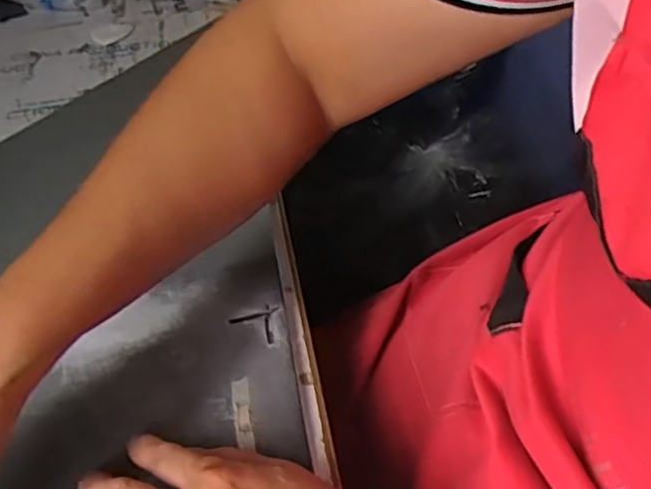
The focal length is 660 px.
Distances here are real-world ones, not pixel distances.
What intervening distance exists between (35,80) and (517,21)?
0.521 metres

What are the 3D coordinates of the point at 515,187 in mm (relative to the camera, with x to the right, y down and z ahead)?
(265, -79, 932)

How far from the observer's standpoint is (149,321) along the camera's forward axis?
424 millimetres

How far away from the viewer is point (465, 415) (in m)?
0.372

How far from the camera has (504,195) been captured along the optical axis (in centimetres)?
93.8

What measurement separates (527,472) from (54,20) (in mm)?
671

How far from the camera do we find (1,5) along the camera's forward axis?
2.441 ft

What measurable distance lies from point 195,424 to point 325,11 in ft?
0.762

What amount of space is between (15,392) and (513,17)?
0.268 m

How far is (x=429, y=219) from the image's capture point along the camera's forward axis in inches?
37.17

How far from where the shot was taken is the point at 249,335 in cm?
41.6

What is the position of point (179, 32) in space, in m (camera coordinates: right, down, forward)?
(-0.155, -0.222, 0.709)

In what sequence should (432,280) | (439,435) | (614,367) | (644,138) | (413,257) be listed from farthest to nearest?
(413,257)
(432,280)
(439,435)
(614,367)
(644,138)

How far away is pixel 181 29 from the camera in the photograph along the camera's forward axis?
71.2 centimetres

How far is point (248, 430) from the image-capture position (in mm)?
369

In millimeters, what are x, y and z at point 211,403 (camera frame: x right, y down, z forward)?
(-68, 94, 382)

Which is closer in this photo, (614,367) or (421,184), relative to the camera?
(614,367)

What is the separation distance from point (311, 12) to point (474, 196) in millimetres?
662

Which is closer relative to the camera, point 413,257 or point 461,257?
point 461,257

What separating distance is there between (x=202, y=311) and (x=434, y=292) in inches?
6.41

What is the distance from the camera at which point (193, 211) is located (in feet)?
1.078

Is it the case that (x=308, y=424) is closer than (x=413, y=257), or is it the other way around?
(x=308, y=424)

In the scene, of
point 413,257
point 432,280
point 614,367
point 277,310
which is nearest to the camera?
point 614,367
